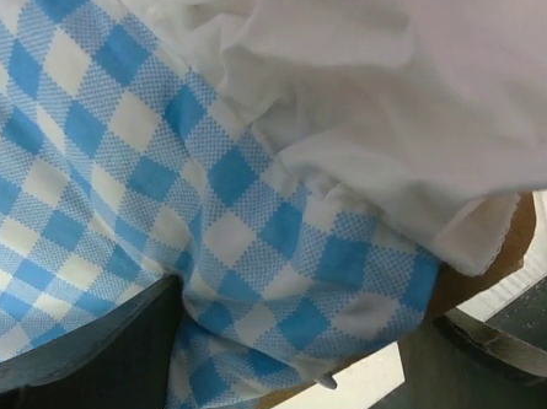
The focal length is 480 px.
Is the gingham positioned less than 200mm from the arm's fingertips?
yes
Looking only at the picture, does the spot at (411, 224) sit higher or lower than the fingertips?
higher
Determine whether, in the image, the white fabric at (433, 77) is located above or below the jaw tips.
above
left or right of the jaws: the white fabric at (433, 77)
right
